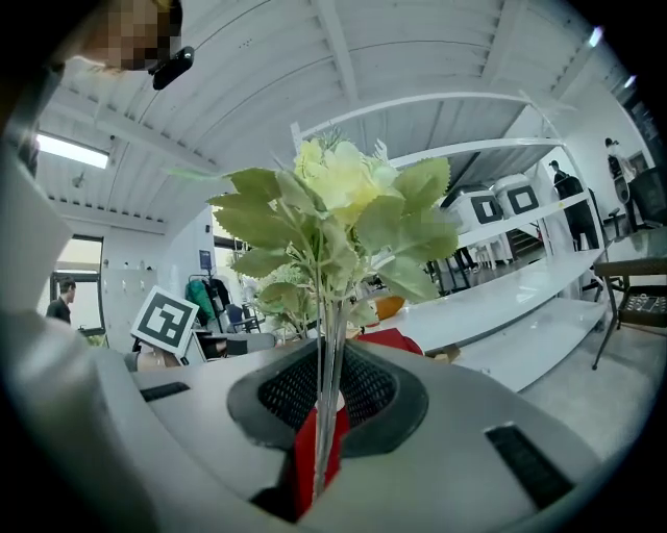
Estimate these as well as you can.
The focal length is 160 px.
If I drew a straight line from point (271, 204) to point (190, 265), how long would it be, in centimetres? Round it. Tell me briefly. Looks like 379 cm.
What's the camera depth reading for point (418, 330), in centimetres? Round it. Tell me briefly. Point (418, 330) sits about 70 cm away.
Point (271, 204) is how far from the camera, in centimetres? Round it. Tell me briefly. The depth is 9 cm.
Report the point-to-point distance between point (339, 377) and point (243, 234). In centimetres, please. Round it. Tell me briefly. roughly 12 cm
Tell me how far into the scene point (223, 301) sits, measured from the camera. In centimetres, please. Round it. Tell me briefly. Maybe 295 cm.
the depth at point (256, 140), in centimetres? Round it. Tell me briefly. 150 cm.
